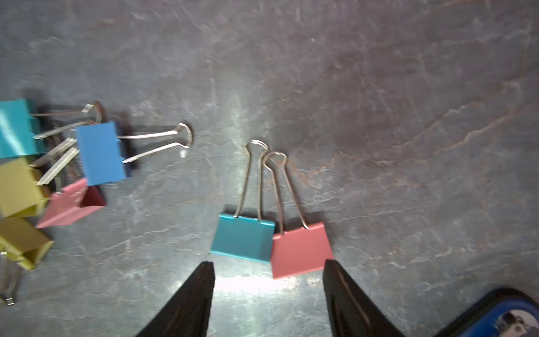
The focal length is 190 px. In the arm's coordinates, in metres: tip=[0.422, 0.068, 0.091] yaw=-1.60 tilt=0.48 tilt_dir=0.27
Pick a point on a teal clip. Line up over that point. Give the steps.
Teal clip: at (244, 235)
Where the gripper would land: (279, 225)
Gap right in the image ≈ -0.031 m
Gap up in the image ≈ -0.009 m
Image right, in the arm's axes = (cos(yaw), sin(yaw)) = (cos(-1.60), sin(-1.60)) = (-0.029, -1.000)
Image up, in the arm's axes = (-sin(yaw), cos(yaw)) = (1.000, -0.029)
Move = gap right × image right + gap up × image up = -0.031 × (-0.029, -1.000) + (-0.009) × (1.000, -0.029) = (-0.008, 0.031) m
New position = tip + move = (0.422, 0.068) + (-0.008, 0.031) = (0.414, 0.099) m
Distance to move = √((-0.008)² + 0.031²) = 0.032 m
Lined up before the move (within 0.02 m)? 0.032 ≥ 0.02, so no
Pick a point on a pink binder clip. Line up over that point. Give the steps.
Pink binder clip: at (302, 252)
Where the gripper would land: (279, 225)
Gap right in the image ≈ 0.021 m
Gap up in the image ≈ -0.018 m
Image right, in the arm's axes = (cos(yaw), sin(yaw)) = (cos(-1.60), sin(-1.60)) = (-0.029, -1.000)
Image up, in the arm's axes = (-sin(yaw), cos(yaw)) = (1.000, -0.029)
Move = gap right × image right + gap up × image up = 0.021 × (-0.029, -1.000) + (-0.018) × (1.000, -0.029) = (-0.019, -0.020) m
New position = tip + move = (0.422, 0.068) + (-0.019, -0.020) = (0.403, 0.048) m
Distance to move = √((-0.019)² + (-0.020)²) = 0.028 m
Lined up before the move (within 0.02 m)? 0.028 ≥ 0.02, so no
